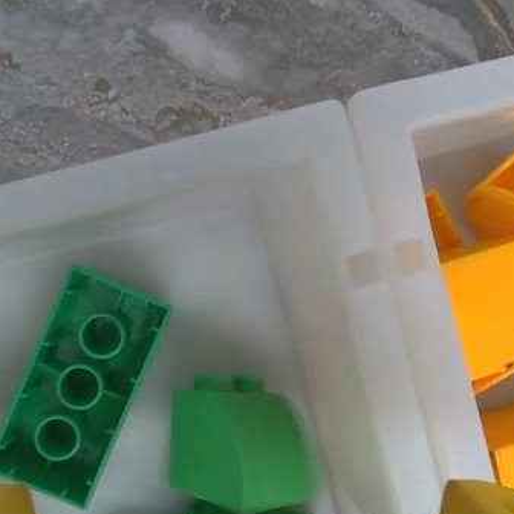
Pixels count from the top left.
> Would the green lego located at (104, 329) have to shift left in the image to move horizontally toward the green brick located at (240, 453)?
no
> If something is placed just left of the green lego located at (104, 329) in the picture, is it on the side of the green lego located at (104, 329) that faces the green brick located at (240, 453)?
no
